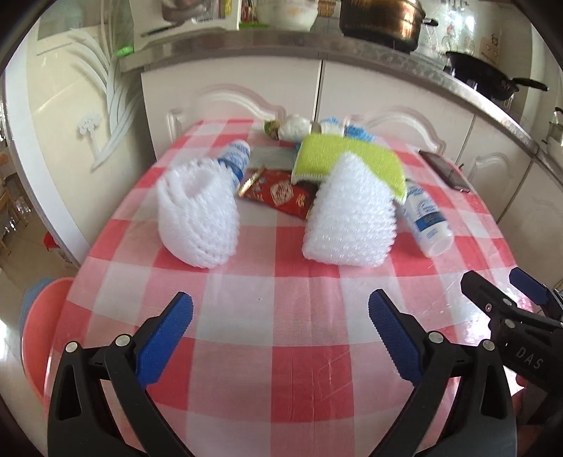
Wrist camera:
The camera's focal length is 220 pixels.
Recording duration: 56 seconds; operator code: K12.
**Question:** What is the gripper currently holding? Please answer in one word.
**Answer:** Nothing

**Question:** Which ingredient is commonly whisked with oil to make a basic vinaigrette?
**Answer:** Vinegar

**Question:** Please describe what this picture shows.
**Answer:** Black robotic grippers with blue pads extend over a table with a red and white checked covering, on which various items are gathered, in front of a kitchen counter with pans on it.

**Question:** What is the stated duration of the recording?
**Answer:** 56 seconds

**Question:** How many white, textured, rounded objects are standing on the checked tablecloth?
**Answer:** There are two of them.

**Question:** What distance is there between the spot at pixel (x=126, y=329) and the red wrapper located at (x=281, y=191)?
**Answer:** about 20.3cm

